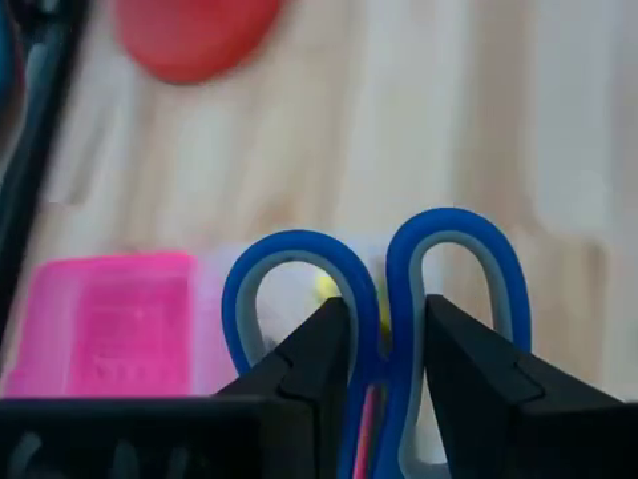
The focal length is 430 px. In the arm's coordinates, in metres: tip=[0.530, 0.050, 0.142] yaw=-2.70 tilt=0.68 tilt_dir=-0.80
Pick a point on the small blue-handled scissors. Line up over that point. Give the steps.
Small blue-handled scissors: at (443, 225)
Spot straight below the gripper: (389, 318)
Gap right in the image ≈ 0.015 m
Gap up in the image ≈ 0.020 m
Image right, in the arm's axes = (cos(yaw), sin(yaw)) = (cos(-2.70), sin(-2.70)) = (-0.904, -0.427)
Image up, in the arm's axes = (-sin(yaw), cos(yaw)) = (0.427, -0.904)
Move = gap right × image right + gap up × image up = 0.015 × (-0.904, -0.427) + 0.020 × (0.427, -0.904) = (-0.005, -0.024) m
New position = tip + move = (0.530, 0.050) + (-0.005, -0.024) = (0.525, 0.026) m
Length of the move = √((-0.005)² + (-0.024)²) = 0.025 m
Lined up before the move (within 0.02 m)? 0.025 ≥ 0.02, so no
